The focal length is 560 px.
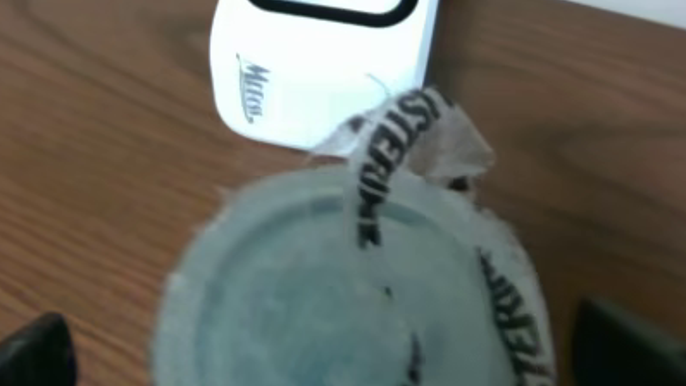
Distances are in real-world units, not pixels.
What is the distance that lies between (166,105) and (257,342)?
20.8cm

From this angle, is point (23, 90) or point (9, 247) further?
point (23, 90)

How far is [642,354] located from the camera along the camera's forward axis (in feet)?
0.260

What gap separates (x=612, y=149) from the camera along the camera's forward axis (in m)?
0.269

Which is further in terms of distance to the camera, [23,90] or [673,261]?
[23,90]

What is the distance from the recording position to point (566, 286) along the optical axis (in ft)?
0.767

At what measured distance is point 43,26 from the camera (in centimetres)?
29.9

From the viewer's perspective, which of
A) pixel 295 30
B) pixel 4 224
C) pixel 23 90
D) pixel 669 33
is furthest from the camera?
pixel 669 33

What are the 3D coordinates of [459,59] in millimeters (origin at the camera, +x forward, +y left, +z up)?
(295, -61, 71)

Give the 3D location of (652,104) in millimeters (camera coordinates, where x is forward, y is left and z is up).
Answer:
(284, -154, 45)

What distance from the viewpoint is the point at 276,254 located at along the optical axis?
9.5 centimetres

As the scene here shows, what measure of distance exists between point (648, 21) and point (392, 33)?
0.184 metres

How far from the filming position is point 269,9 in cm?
21.8

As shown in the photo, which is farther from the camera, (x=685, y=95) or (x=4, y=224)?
(x=685, y=95)

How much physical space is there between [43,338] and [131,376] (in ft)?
0.462

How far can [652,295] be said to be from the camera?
0.765ft

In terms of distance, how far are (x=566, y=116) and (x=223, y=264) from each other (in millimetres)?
231

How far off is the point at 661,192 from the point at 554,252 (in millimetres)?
62

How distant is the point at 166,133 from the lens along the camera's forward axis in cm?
26.5

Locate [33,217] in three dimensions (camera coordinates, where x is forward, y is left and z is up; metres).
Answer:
(0.239, 0.136, -0.011)

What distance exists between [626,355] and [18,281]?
0.224m

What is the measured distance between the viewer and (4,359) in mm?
72

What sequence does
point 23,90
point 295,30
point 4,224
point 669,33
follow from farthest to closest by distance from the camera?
1. point 669,33
2. point 23,90
3. point 4,224
4. point 295,30
